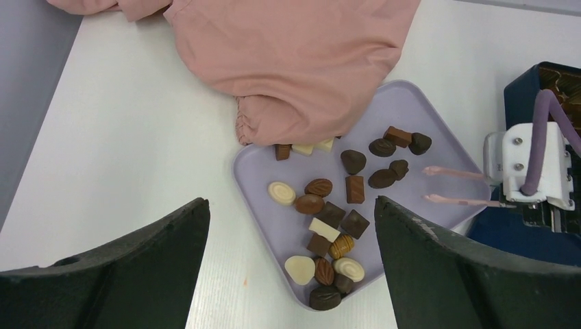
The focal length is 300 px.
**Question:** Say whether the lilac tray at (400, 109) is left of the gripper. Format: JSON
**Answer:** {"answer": false}

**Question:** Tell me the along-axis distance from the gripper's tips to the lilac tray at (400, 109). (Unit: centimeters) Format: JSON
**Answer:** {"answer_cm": 26.4}

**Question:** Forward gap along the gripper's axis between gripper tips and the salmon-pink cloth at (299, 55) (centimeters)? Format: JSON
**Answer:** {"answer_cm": 29.3}

